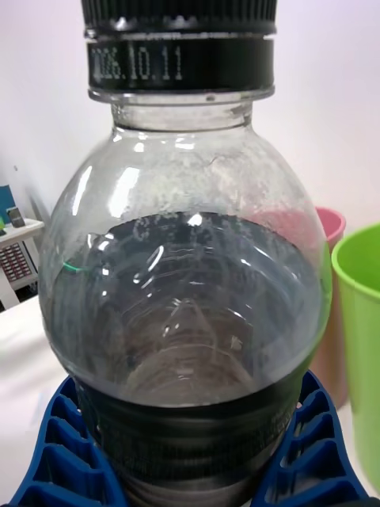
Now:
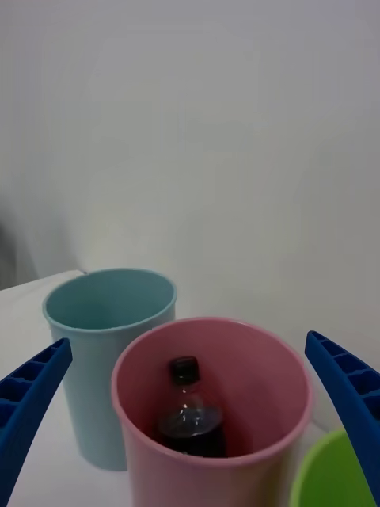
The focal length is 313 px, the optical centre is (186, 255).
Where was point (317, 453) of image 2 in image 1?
[349, 239]
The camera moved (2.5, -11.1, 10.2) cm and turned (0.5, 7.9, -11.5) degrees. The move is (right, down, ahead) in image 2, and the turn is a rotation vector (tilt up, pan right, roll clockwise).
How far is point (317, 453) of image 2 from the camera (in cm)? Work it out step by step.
In image 1: (349, 239)
Lens distortion: small
Without the rotation = (349, 239) rotated by (-0.5, -7.9, 11.5) degrees = (297, 269)
Shift in y = 269 − 453 = -184 px
Pixels from centre = 269 − 255 = 14 px
Depth = (focal length × move down − pixels from centre × move ahead) ÷ shift = (313 × (-11.1) − 14 × 10.2) ÷ (-184) = (-3474.3 − 142.8) ÷ (-184) = -3617.1 ÷ (-184) = 19.7 cm
